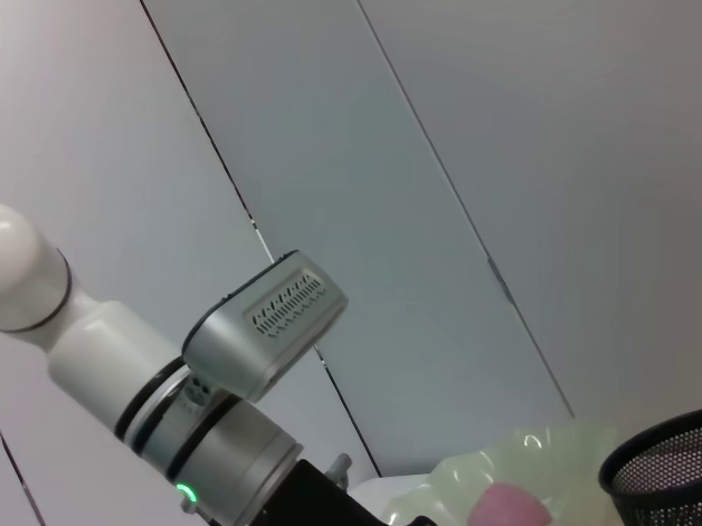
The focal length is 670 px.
### Looking at this photo, what's the depth of the pale green fruit plate at <550, 465> in millimeters? Roughly is fine.
~585 mm

### How far into the scene is the pink peach at <511, 512>, counting from the camera in millimeters? Roughly is fine.
~497 mm

### Is it the surface at <436, 322> or the surface at <102, 183> that's closer to the camera?
The surface at <436, 322>

### Straight-line distance, the surface at <500, 135> to the pale green fruit plate at <550, 465> in millimeters? Roughly is fine.
~287 mm

### What is the range offset of the surface at <110, 67> behind the surface at <500, 135> in millimeters? Roughly is fine.
~365 mm

### i need the depth for the surface at <265, 97>
Give it in millimeters. Roughly is fine.
~840 mm

### Is it the case that the surface at <408, 369> is closer to the camera than the surface at <655, 412>? (yes/no)
No

### How far is the surface at <102, 183> away from the pink peach at <511, 512> in millimeters? Roughly is fine.
~662 mm

